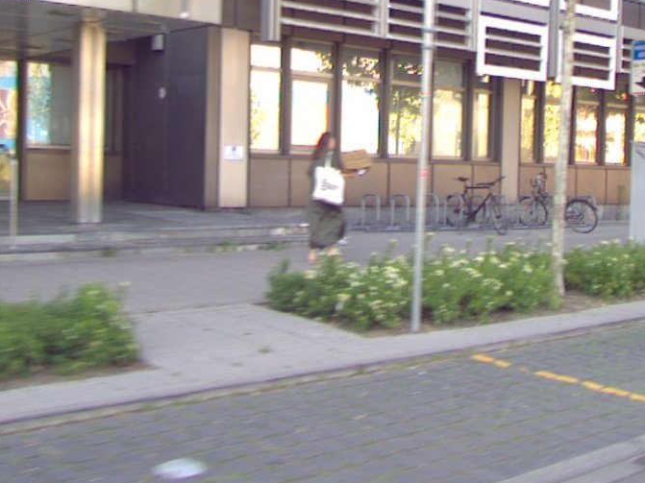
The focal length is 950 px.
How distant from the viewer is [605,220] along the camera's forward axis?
21873 mm

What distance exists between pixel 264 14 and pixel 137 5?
13.9ft

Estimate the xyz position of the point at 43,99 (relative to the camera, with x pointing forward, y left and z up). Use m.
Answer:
(17.55, 5.21, 2.56)

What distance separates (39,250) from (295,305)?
398 centimetres

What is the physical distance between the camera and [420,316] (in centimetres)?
845

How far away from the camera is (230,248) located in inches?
505

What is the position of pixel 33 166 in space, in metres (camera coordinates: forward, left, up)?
(17.13, 5.27, 1.32)

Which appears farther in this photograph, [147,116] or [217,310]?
[147,116]

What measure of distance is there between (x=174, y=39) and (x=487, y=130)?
7758mm

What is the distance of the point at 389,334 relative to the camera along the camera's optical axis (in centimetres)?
789

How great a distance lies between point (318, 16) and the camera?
52.9 ft

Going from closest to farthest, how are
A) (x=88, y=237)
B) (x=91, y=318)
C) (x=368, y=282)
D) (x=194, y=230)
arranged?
(x=91, y=318)
(x=368, y=282)
(x=88, y=237)
(x=194, y=230)

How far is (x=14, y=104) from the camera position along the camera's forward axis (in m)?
16.9

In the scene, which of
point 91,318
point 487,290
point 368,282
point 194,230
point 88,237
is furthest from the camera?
point 194,230

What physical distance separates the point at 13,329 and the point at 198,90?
34.6ft

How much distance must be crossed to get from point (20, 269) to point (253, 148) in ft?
23.7

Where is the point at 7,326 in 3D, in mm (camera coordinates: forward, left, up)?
(6090, 2021, -523)

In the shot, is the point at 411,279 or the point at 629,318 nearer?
the point at 411,279

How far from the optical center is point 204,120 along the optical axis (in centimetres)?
1611

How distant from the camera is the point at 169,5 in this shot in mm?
11719

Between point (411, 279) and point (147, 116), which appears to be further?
point (147, 116)

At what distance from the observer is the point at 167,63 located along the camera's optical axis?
16820mm

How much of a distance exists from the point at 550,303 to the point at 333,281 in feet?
8.46
